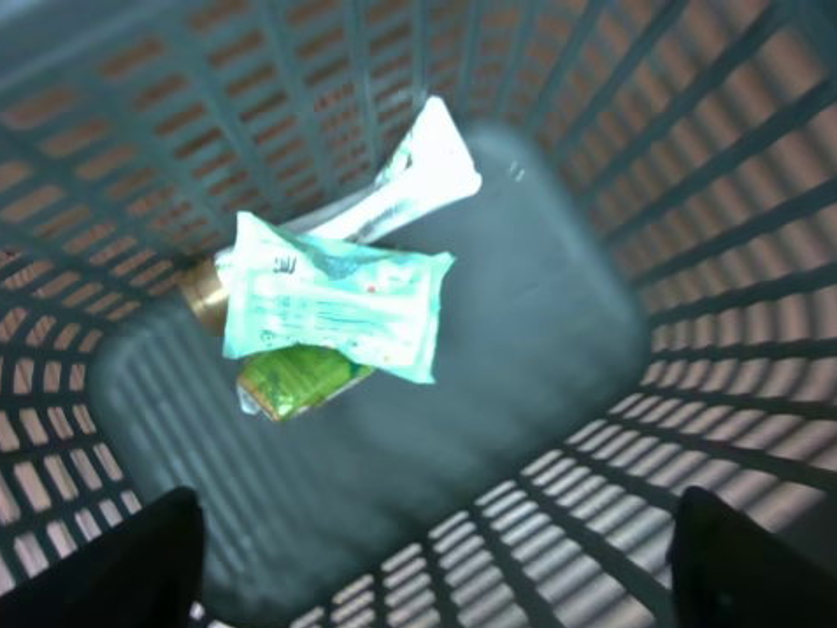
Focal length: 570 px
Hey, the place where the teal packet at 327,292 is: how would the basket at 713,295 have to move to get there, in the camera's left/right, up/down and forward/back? 226 mm to the left / 2 mm up / 0 mm forward
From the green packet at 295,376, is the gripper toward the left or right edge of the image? right
